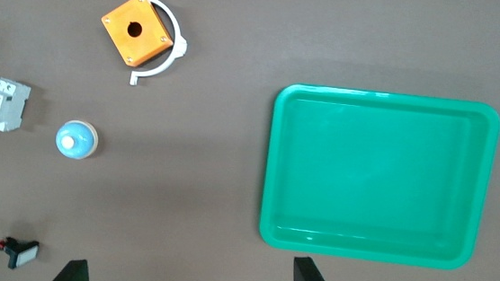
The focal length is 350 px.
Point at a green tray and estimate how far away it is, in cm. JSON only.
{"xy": [377, 176], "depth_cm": 56.0}
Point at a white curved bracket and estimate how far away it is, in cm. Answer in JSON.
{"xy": [179, 48], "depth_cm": 54.2}
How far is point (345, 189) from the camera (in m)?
0.566
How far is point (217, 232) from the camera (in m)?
0.592
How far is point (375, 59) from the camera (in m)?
0.537
